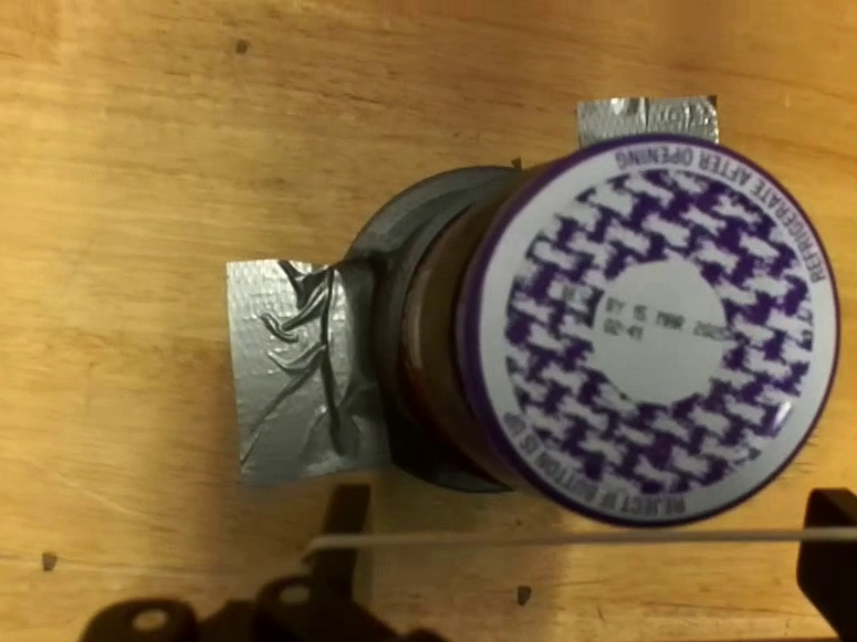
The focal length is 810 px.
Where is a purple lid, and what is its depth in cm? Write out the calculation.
Position in the image: (650, 311)
Edges: (554, 499), (747, 160)
Apparent size = √((747 - 554)² + (499 - 160)²) = 390 px
Actual size ≈ 6.4 cm
Distance = focal length × actual size / apparent size = 810 × 6.4 / 390 = 13.3 cm
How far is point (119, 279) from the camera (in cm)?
25.0
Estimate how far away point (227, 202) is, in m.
0.253
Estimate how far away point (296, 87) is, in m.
0.253
